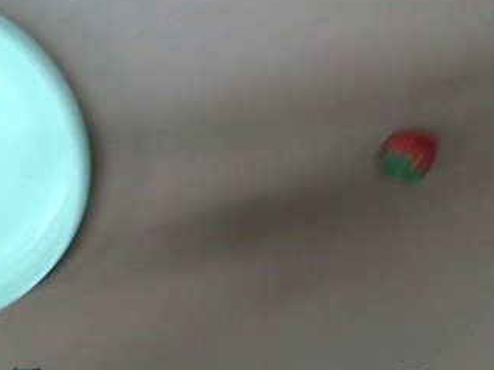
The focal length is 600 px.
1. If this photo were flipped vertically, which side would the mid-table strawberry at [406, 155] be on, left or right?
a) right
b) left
a)
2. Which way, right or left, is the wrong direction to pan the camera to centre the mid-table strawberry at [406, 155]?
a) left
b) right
a)
